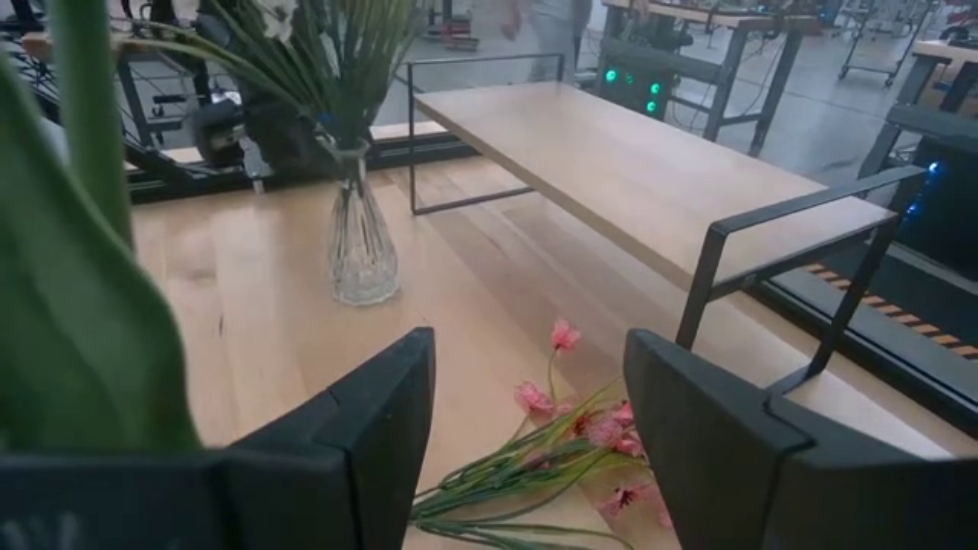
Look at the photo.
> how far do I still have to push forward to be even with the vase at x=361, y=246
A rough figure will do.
roughly 33 cm
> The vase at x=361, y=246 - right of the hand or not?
no
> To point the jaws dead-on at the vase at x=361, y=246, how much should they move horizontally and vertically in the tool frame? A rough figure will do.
left 13 cm, then down 8 cm
